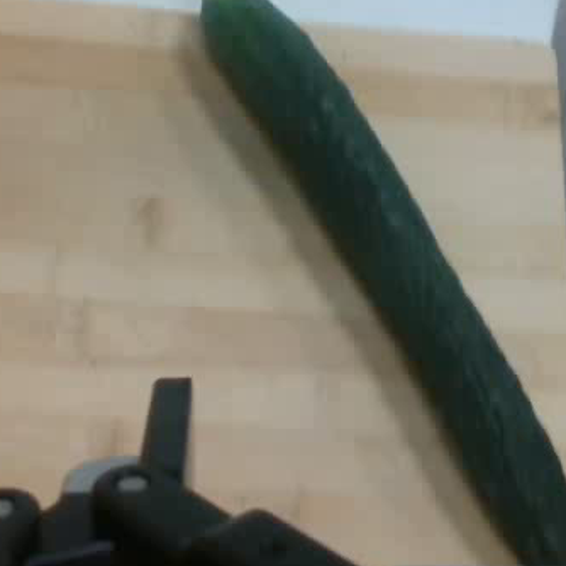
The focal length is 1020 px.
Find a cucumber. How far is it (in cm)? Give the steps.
Pixel: (270, 63)
Edge pixels: (367, 292), (438, 248)
Size in pixels = √((438 − 367)² + (292 − 248)²) = 84 px
Physical size ≈ 3.5 cm
Distance = focal length × physical size ÷ size in pixels = 1020 × 3.5 ÷ 84 = 42.5 cm
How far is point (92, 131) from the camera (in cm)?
45.1
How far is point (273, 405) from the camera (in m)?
0.425
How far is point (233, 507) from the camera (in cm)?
40.9
